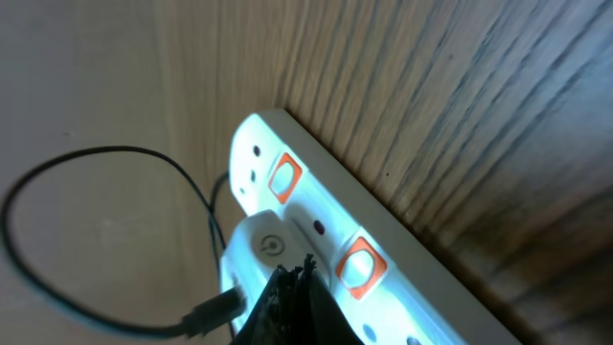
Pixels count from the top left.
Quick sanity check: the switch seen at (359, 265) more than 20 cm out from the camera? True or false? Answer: False
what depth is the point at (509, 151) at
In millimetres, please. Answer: About 88 mm
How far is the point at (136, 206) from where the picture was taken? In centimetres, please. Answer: About 52.5 cm
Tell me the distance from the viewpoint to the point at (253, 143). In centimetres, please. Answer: About 16.6 cm
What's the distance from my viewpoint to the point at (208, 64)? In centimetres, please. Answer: About 25.4 cm
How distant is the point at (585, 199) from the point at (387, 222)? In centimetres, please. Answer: About 6.2 cm
